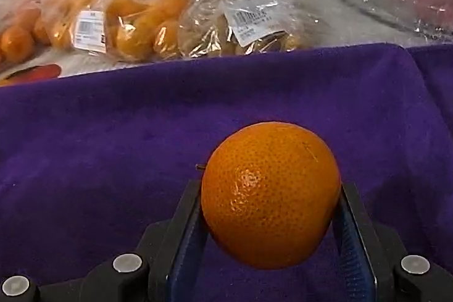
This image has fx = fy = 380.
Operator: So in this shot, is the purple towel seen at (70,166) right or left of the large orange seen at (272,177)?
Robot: left
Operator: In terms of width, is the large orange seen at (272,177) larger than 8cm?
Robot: no
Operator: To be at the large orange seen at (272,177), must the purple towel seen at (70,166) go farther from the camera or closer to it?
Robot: closer
